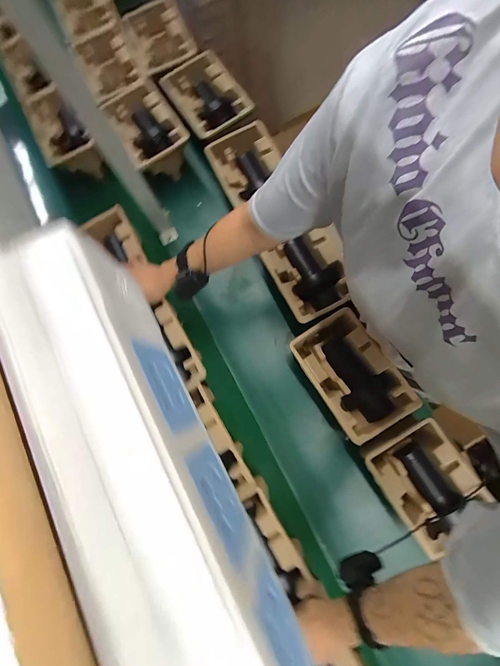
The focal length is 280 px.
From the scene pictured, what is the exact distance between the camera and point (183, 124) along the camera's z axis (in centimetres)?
67.2

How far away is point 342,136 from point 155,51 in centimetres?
80.6

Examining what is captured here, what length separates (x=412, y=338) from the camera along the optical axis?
0.959 ft

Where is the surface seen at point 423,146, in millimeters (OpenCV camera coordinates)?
(122, -130, 199)

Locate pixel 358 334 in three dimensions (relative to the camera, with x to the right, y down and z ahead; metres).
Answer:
(0.210, 0.003, 0.549)

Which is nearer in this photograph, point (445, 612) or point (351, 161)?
point (351, 161)

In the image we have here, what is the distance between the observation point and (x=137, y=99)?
0.703 meters

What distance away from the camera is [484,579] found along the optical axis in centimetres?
26.3

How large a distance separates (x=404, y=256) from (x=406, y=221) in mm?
33

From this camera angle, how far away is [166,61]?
716 mm

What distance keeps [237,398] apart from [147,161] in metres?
0.685

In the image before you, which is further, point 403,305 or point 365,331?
point 365,331

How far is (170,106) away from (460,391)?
32.48 inches

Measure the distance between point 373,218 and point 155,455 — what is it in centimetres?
26.2

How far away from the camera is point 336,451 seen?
0.871 m

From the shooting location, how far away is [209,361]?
876 mm

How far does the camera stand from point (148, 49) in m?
0.718

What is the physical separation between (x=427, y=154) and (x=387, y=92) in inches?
1.99

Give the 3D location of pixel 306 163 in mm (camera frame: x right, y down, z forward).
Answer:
(56, -171, 285)

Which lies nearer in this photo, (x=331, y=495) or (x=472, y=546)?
(x=472, y=546)

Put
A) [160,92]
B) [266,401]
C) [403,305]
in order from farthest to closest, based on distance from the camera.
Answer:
1. [266,401]
2. [160,92]
3. [403,305]

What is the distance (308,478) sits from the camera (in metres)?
0.824

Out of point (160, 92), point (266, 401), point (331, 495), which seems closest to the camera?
point (160, 92)
